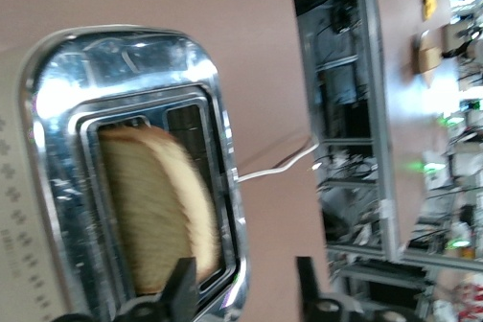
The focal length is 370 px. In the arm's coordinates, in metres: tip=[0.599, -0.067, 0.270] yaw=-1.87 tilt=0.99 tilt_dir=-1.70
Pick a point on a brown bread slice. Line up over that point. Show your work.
Brown bread slice: at (158, 207)
Where the gripper would land: (120, 247)
Offset right in the picture ≈ 0.012 m
Offset up in the picture ≈ 0.023 m
Picture right, in the arm's axes = (cos(yaw), sin(yaw)) = (cos(-1.87), sin(-1.87)) = (-0.295, -0.956)
Picture up, in the arm's axes = (-sin(yaw), cos(yaw)) = (0.956, -0.295)
Move = offset right × picture right + offset up × picture up = 0.012 × (-0.295, -0.956) + 0.023 × (0.956, -0.295) = (0.018, -0.018) m
New position = tip + move = (0.599, -0.067) + (0.018, -0.018) = (0.617, -0.085) m
Distance to move = √(0.018² + (-0.018)²) = 0.025 m
Lined up already (within 0.02 m)? 0.025 ≥ 0.02, so no
